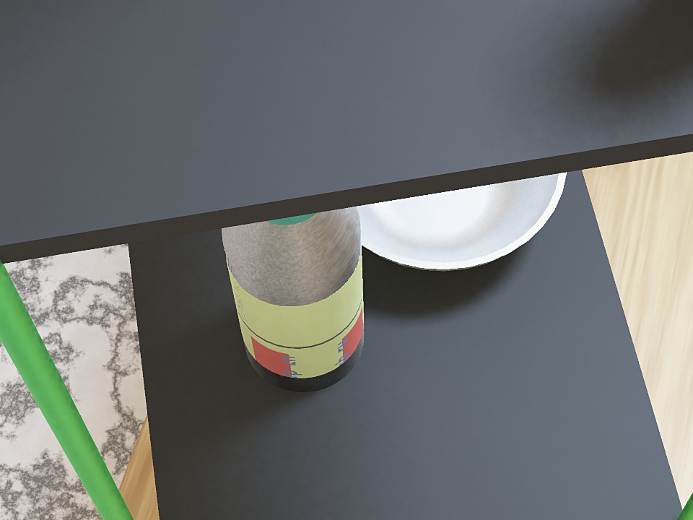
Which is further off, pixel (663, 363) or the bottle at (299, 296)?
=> pixel (663, 363)
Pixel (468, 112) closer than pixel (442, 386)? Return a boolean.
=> True
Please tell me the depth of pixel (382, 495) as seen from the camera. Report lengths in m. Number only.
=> 0.567
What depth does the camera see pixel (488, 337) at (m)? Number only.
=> 0.599
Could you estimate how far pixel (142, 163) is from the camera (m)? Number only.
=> 0.294
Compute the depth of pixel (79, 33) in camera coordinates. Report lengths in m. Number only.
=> 0.310
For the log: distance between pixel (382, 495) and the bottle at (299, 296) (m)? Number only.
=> 0.104
